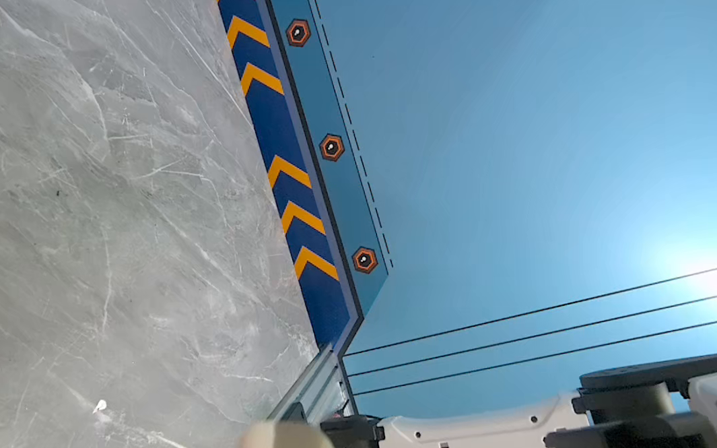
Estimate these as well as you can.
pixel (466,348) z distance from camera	802 millimeters
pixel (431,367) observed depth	816 millimeters
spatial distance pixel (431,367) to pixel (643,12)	597 millimeters
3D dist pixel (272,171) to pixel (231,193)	229 millimeters
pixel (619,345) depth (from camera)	758 millimeters
